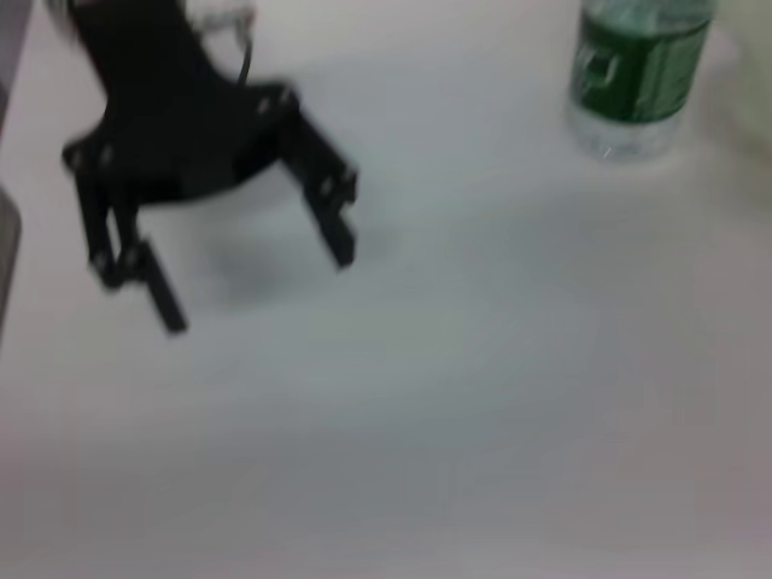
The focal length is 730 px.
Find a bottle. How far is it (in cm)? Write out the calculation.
Location: (639, 51)
Endpoints: (575, 67), (692, 83)
Apparent span = √((692 − 575)² + (83 − 67)²) = 118 px
Physical span ≈ 5.5 cm
Depth = focal length × physical span / apparent span = 730 × 5.5 / 118 = 34.0 cm
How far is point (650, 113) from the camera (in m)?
0.358
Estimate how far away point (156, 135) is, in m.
0.271
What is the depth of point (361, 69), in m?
0.444
